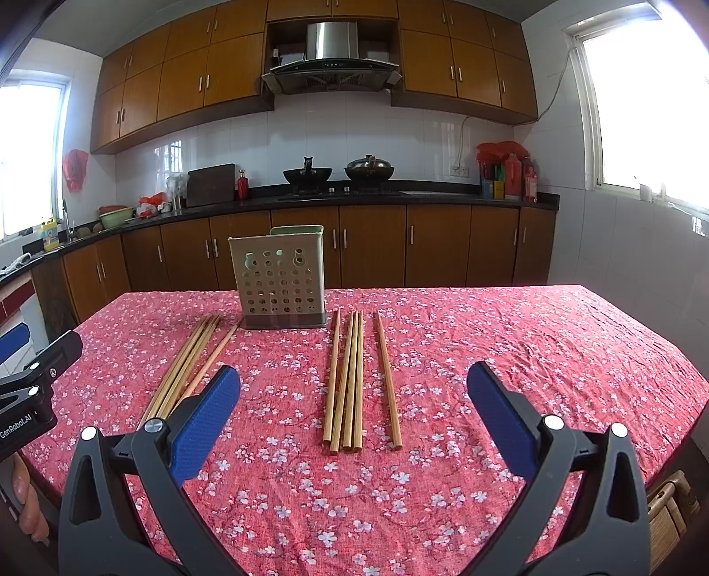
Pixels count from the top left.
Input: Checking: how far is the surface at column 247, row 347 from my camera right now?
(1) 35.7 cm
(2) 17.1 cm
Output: 1
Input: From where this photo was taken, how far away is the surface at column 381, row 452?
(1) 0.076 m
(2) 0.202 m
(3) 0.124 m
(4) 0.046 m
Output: 2
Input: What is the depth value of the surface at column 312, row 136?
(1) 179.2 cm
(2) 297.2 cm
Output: 1
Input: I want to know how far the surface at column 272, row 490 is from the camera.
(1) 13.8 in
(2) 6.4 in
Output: 2
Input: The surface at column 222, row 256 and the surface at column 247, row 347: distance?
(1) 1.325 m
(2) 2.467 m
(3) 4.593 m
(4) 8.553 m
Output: 1
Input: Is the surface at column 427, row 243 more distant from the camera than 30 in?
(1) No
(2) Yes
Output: 2
